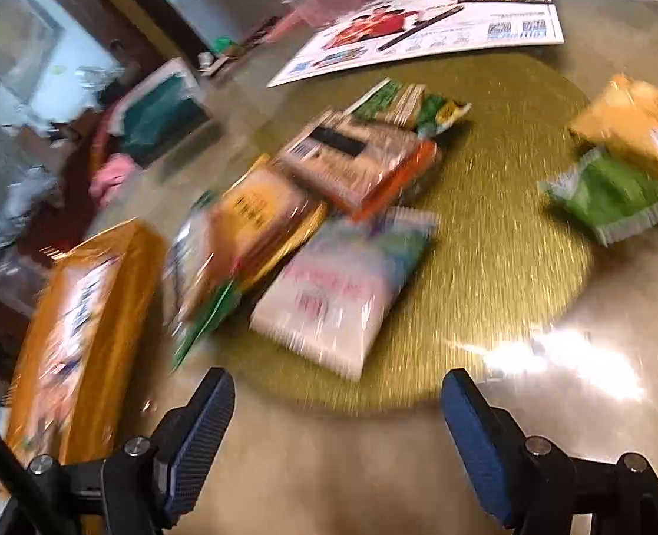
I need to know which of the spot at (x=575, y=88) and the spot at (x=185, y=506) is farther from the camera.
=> spot at (x=575, y=88)
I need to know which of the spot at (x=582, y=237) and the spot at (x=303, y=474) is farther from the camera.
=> spot at (x=303, y=474)
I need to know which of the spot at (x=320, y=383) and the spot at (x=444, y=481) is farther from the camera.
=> spot at (x=320, y=383)
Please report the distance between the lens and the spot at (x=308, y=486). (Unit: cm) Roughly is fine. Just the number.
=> 16
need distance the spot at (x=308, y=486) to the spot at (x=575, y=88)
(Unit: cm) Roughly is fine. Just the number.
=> 29
